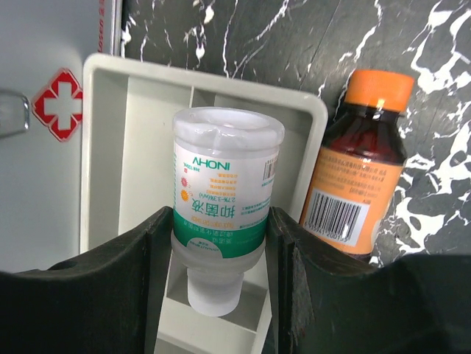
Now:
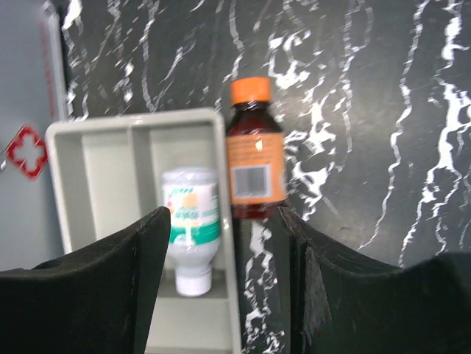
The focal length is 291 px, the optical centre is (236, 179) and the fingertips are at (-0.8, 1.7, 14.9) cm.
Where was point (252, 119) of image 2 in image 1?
[369, 133]
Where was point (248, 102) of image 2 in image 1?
[372, 108]
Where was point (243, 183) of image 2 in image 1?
[323, 216]
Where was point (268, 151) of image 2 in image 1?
[373, 186]
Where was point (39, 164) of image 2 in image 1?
[74, 121]
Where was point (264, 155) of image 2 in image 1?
[366, 191]
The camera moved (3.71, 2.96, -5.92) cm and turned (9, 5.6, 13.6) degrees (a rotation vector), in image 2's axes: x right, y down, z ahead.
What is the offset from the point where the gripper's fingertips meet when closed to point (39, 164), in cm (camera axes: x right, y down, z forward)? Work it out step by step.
Same point in image 1: (74, 121)
Lens distortion: small
With the camera's turn undone = (74, 121) rotated by (-9, -5.6, -13.6) degrees = (32, 210)
Parallax in y = 210 − 164 = 46 px
Pixels from centre = 210 − 179 = 31 px
Depth = (focal length × move down − pixels from centre × move ahead) ÷ parallax = (291 × 2.96 − 31 × (-5.92)) ÷ 46 = (861.36 − (-183.52)) ÷ 46 = 1044.88 ÷ 46 = 22.7 cm
Right of the camera ≈ -15.6 cm
Down from the camera ≈ -1.2 cm
Offset = (right, down, depth) − fingertips = (-15.6, -1.2, 22.7) − (-0.8, 1.7, 14.9) = (-14.8, -2.9, 7.8) cm
Between the fingers? no
